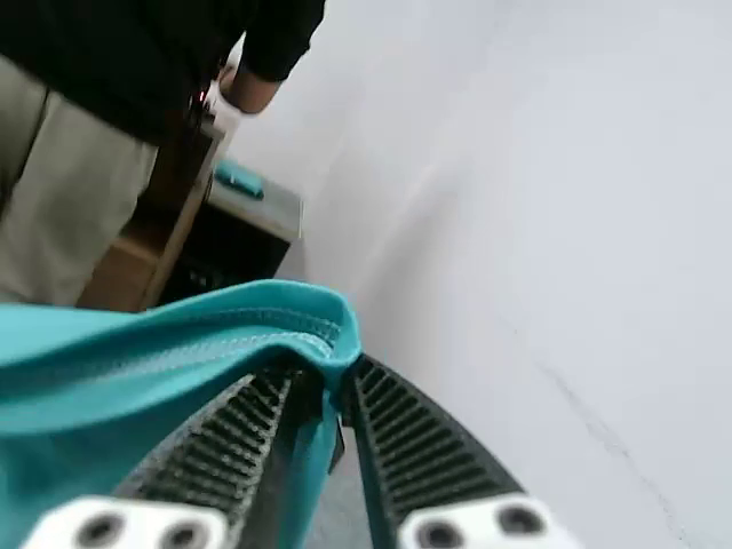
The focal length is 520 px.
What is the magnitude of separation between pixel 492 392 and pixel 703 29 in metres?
0.618

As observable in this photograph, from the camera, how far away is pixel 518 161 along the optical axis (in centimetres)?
103.3

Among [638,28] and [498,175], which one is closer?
[638,28]

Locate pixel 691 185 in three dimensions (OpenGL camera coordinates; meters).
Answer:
(0.418, 0.103, -0.657)

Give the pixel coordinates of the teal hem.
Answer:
(286, 331)

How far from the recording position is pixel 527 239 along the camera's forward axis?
2.989 feet

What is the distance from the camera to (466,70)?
1.406 meters

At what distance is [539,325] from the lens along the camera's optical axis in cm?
80.2

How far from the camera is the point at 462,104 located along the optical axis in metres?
1.373

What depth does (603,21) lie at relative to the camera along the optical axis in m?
0.969

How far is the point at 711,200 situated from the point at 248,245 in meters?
1.063

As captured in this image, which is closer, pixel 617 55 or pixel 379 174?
pixel 617 55

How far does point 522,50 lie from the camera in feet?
3.940

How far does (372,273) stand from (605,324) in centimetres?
82.4

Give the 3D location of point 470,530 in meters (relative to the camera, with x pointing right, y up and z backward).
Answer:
(0.015, -0.036, -0.072)

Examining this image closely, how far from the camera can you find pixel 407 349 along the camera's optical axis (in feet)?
3.699

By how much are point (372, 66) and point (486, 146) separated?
633mm

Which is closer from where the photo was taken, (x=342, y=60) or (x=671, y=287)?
(x=671, y=287)
